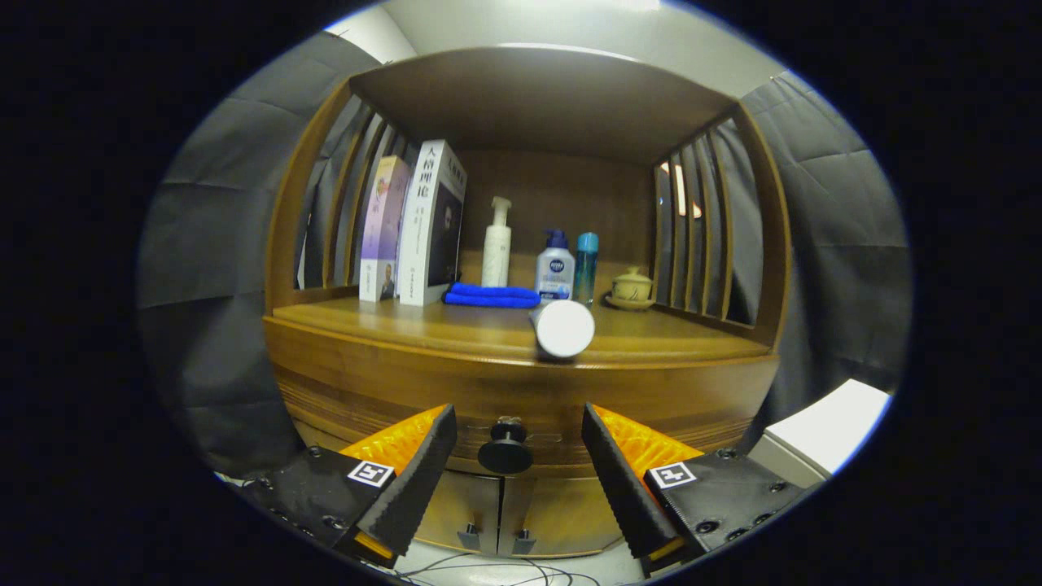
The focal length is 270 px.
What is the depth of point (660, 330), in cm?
28.5
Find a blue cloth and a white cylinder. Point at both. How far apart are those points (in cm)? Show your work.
Blue cloth: at (475, 295), depth ≈ 36.6 cm
White cylinder: at (562, 320), depth ≈ 16.8 cm
Difference in the image plane ≈ 9.7 cm
Depth difference = 36.6 - 16.8 = 19.8 cm
Straight-line distance = √(difference in the image plane² + depth difference²) = √(9.7² + 19.8²) = 22.0 cm
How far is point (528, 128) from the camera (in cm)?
39.7
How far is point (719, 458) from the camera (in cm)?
6.2
